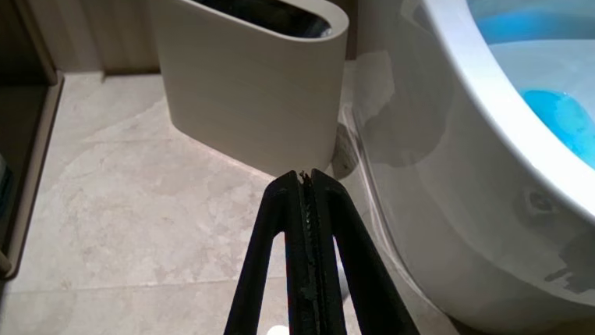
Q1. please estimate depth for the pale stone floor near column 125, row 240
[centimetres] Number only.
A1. 82.9

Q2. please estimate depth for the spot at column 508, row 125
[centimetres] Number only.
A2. 46.3

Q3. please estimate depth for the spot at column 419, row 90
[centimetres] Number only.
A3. 60.3

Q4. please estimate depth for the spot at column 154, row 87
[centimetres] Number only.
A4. 106.4

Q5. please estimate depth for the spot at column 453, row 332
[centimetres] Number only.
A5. 75.9

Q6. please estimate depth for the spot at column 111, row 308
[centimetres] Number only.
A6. 75.3

